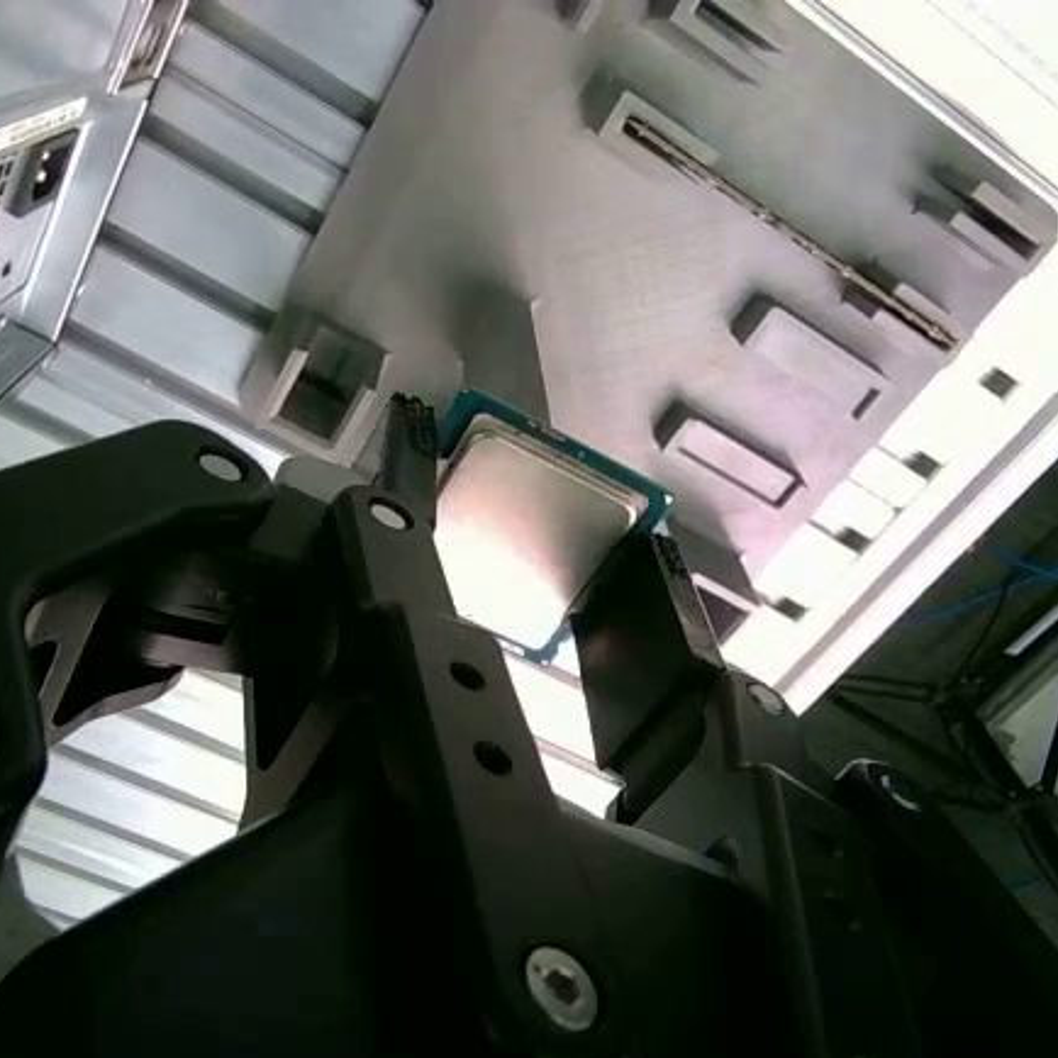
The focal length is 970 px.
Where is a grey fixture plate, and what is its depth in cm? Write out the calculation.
Location: (483, 184)
Opposite edges: (388, 99), (932, 374)
Apparent size = sqrt((932 - 388)**2 + (374 - 99)**2) = 610 px
Physical size ~ 21.6 cm
Distance from the camera = focal length * physical size / apparent size = 970 * 21.6 / 610 = 34.3 cm
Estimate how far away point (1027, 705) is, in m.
1.337
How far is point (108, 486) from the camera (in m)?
0.097
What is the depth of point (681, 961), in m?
0.079
